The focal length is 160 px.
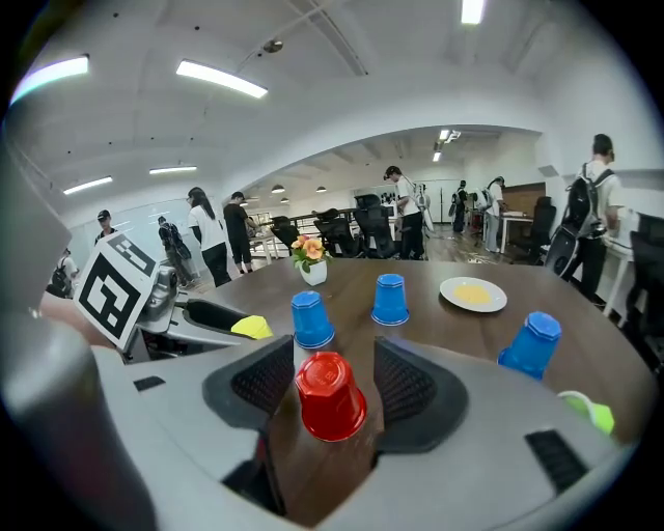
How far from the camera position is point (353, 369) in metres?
0.19

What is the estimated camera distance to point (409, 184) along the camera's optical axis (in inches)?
75.91

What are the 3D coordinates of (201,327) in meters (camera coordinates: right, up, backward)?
(-0.137, -0.067, -0.127)

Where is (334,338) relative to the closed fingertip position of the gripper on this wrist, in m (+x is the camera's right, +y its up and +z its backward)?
(0.009, -0.079, -0.148)

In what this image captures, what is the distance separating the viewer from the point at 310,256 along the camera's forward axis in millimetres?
416

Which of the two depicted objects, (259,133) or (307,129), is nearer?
(307,129)

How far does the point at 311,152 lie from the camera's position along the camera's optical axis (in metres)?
2.56

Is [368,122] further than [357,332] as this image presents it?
Yes

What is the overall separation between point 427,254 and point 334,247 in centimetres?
189.5

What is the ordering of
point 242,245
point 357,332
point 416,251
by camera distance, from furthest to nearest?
point 242,245, point 416,251, point 357,332

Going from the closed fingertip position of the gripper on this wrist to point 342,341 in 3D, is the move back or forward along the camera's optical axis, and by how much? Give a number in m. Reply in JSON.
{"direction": "forward", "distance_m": 0.138}

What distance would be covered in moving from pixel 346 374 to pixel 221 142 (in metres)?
5.29

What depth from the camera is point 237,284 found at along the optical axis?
22.28 inches

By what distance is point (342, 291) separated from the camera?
41.2 cm

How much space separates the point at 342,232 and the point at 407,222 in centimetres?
94.3

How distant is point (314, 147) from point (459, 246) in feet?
11.95

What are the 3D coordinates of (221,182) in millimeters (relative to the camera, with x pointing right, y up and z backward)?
(-3586, 2592, -4070)

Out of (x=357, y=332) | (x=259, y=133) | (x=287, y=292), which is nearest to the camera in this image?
(x=357, y=332)

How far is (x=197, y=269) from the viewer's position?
3614mm

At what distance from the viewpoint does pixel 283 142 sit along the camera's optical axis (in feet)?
8.92

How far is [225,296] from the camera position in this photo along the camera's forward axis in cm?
47.3

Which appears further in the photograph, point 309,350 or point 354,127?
point 354,127

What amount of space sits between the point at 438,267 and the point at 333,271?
0.36m

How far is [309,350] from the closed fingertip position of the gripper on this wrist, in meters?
0.16

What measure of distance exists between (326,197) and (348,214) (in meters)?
2.55

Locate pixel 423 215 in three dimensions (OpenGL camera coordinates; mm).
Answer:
(1296, 677, -2004)

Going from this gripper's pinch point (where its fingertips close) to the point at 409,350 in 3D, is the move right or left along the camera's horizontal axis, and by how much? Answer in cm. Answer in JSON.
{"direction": "right", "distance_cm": 4.3}
